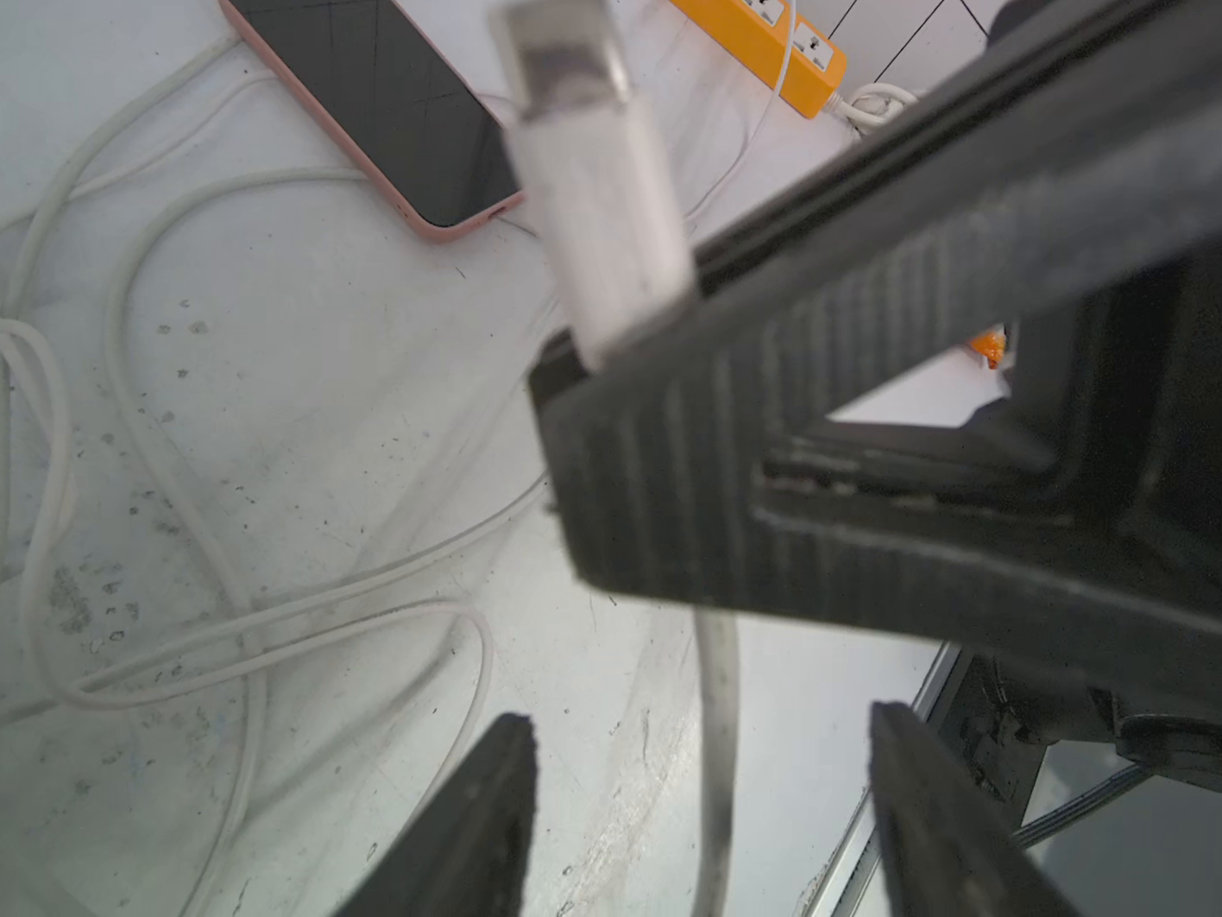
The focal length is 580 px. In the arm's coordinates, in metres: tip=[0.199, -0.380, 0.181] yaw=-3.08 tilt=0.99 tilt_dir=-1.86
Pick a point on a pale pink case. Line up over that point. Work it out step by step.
Pale pink case: pixel (372, 91)
Spot straight below the gripper: (683, 730)
Error right in the picture ≈ -0.090 m
Error up in the picture ≈ 0.246 m
Picture right, in the arm's axes = (cos(yaw), sin(yaw)) = (cos(-3.08), sin(-3.08)) = (-0.998, -0.062)
Picture up, in the arm's axes = (-sin(yaw), cos(yaw)) = (0.062, -0.998)
Move = error right × picture right + error up × picture up = -0.090 × (-0.998, -0.062) + 0.246 × (0.062, -0.998) = (0.105, -0.240) m
Goal = tip + move = (0.199, -0.380) + (0.105, -0.240) = (0.304, -0.620) m
Length of the move = √(0.105² + (-0.240)²) = 0.262 m
Lined up before the move (within 0.02 m)? 0.262 ≥ 0.02, so no
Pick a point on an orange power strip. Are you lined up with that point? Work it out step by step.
Orange power strip: pixel (747, 15)
Spot straight below the gripper: (683, 730)
Error right in the picture ≈ 0.116 m
Error up in the picture ≈ 0.414 m
Picture right, in the arm's axes = (cos(yaw), sin(yaw)) = (cos(-3.08), sin(-3.08)) = (-0.998, -0.062)
Picture up, in the arm's axes = (-sin(yaw), cos(yaw)) = (0.062, -0.998)
Move = error right × picture right + error up × picture up = 0.116 × (-0.998, -0.062) + 0.414 × (0.062, -0.998) = (-0.090, -0.420) m
Goal = tip + move = (0.199, -0.380) + (-0.090, -0.420) = (0.109, -0.800) m
Length of the move = √((-0.090)² + (-0.420)²) = 0.430 m
Lined up (within 0.02 m)? 0.430 ≥ 0.02, so no
